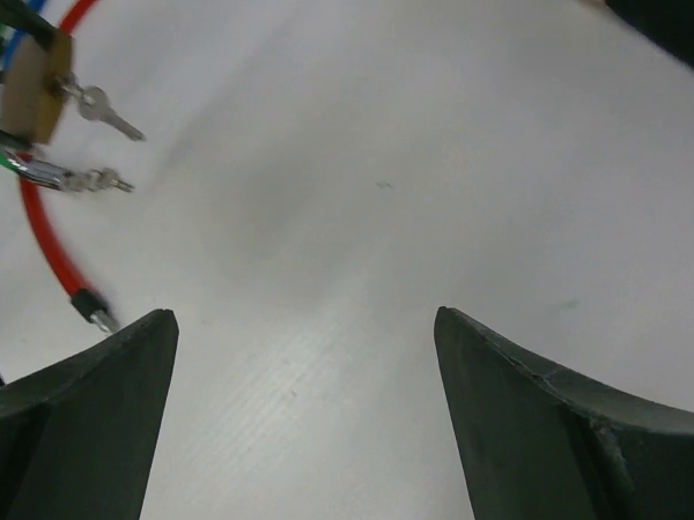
How far off is pixel <134, 510> from whoever took this picture, in cm? Number only. 11.1
Guess how far pixel <590, 387> is from the lens. I need it in cm. Number only. 9.1
What's the distance between pixel <187, 51> and pixel <117, 260>, in cm? Number only. 19.7
Compare pixel <423, 490> with pixel <117, 260>: which one is closer to the camera? pixel <423, 490>
Assess if pixel <363, 102> is at a larger distance from the camera than pixel <187, 51>. Answer yes or no. no
Depth to pixel <503, 220>, please. I need it in cm. Number only. 31.9
If I drew a straight line from pixel <363, 102> to pixel <423, 490>, how long would it be, in cm? Number only. 26.3
